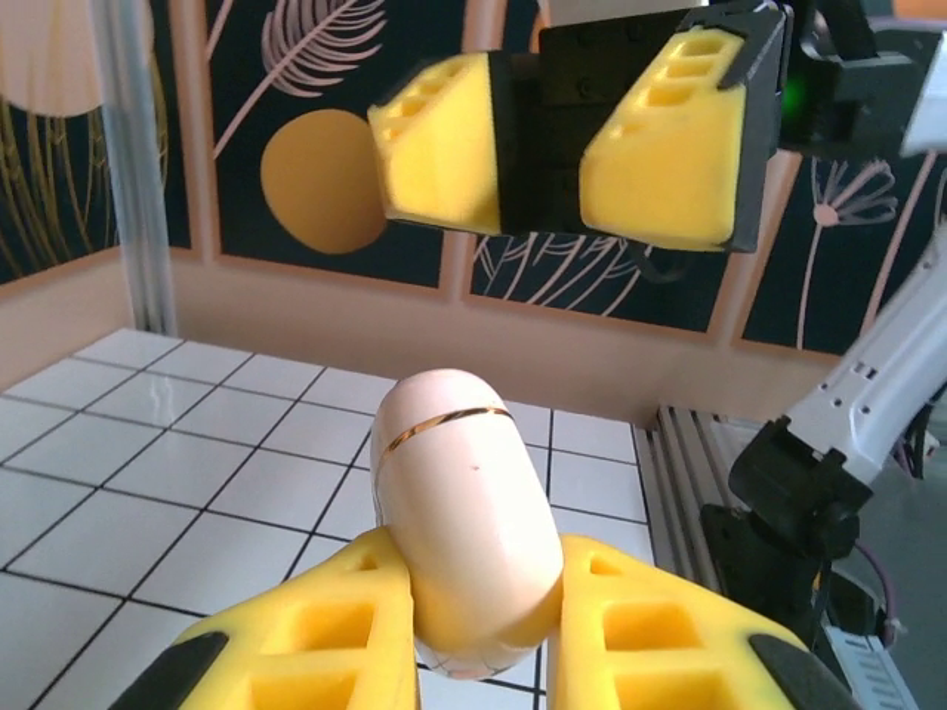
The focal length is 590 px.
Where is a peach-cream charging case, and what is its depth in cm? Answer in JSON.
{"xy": [462, 503], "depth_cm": 7.5}
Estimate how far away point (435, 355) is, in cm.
81.4
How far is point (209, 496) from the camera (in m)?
0.529
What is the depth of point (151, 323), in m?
0.838
